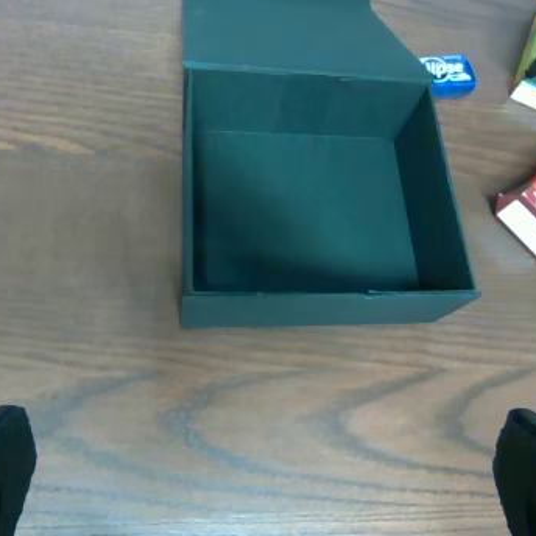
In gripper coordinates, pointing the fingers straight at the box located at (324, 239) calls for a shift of 2 in to the right and 4 in down.
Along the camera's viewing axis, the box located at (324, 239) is 17 in out.
